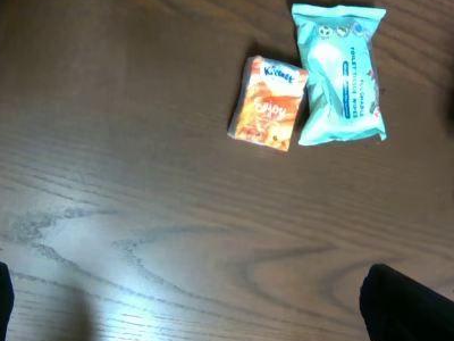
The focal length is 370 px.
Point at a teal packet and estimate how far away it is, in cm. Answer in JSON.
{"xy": [336, 28], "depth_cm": 31.0}
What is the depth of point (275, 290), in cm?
37.0
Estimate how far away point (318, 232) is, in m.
0.37
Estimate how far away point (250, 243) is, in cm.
35.9
